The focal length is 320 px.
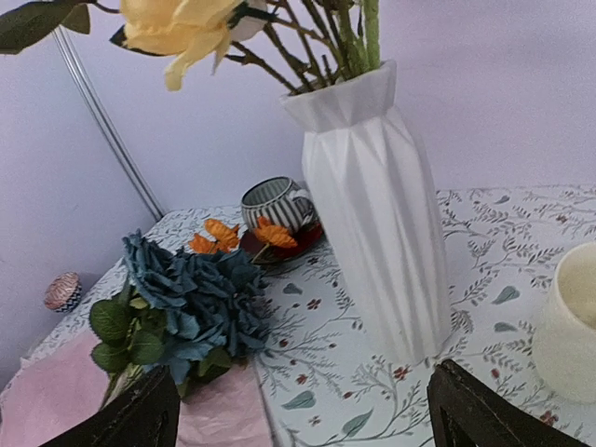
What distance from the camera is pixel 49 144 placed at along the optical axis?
62.1 cm

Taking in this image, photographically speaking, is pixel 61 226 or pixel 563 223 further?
pixel 61 226

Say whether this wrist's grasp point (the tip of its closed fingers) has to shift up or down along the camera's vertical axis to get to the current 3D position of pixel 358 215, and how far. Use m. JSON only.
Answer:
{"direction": "up", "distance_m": 0.056}

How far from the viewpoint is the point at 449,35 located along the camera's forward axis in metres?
0.307

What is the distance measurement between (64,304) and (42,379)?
21.6 centimetres

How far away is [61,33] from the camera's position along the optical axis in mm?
584

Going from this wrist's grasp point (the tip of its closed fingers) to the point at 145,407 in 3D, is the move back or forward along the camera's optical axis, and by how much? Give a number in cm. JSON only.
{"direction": "back", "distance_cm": 2.5}

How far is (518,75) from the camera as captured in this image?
11.54 inches

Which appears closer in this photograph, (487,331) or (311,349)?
(487,331)

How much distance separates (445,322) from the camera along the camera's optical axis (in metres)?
0.240

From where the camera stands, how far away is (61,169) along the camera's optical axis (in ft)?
2.147

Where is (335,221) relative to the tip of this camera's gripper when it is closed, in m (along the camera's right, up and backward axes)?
(0.020, 0.053, -0.092)

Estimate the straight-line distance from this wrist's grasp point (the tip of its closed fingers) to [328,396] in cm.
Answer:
20.0

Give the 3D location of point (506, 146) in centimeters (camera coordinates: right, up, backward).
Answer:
(27.8, 10.1, -35.7)

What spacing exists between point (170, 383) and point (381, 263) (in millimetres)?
140

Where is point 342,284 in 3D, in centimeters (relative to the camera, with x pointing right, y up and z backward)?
(5.1, -7.5, -37.5)

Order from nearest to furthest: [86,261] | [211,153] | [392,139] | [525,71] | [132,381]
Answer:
[392,139] → [525,71] → [132,381] → [211,153] → [86,261]

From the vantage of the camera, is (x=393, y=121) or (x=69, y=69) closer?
(x=393, y=121)

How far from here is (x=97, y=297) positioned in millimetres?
608

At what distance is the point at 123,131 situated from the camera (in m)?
0.740

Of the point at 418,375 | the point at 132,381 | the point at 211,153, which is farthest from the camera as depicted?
the point at 211,153

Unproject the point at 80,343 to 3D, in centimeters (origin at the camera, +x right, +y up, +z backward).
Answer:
(-41.9, -23.2, -47.7)

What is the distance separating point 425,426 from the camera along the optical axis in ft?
0.662

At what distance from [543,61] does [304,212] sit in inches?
15.06

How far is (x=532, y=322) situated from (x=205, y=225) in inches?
15.62

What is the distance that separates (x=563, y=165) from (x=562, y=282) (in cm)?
25.3

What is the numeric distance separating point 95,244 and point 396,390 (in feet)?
2.657
